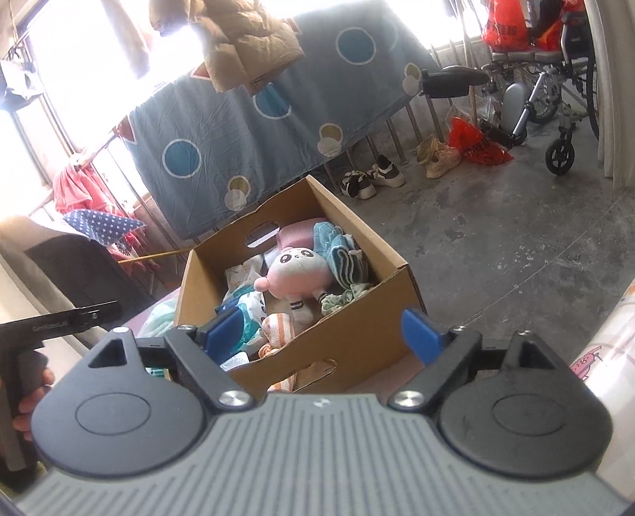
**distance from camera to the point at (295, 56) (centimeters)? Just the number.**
108.0

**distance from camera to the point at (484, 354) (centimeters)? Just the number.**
7.6

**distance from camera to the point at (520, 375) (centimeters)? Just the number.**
5.6

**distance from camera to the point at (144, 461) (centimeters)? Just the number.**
3.3

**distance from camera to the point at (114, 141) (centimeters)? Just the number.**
135.5

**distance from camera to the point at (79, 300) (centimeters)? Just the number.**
74.1

